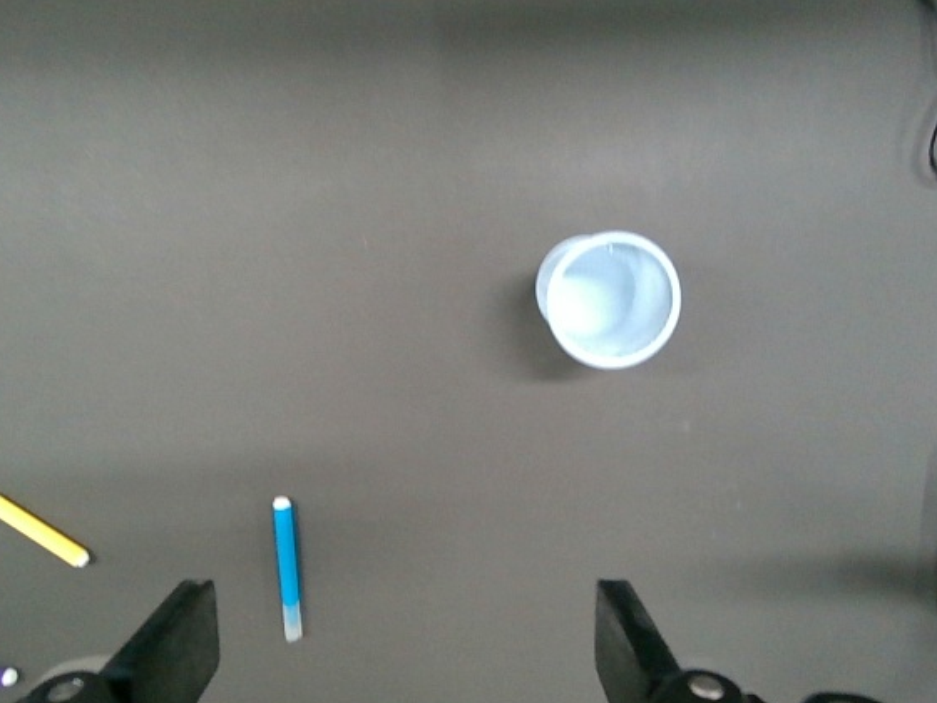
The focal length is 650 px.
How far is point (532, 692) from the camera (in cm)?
59.7
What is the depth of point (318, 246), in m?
0.535
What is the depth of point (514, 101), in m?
0.509
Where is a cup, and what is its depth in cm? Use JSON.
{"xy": [608, 288], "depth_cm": 52.5}
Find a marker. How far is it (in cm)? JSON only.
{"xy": [281, 508], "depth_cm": 56.4}
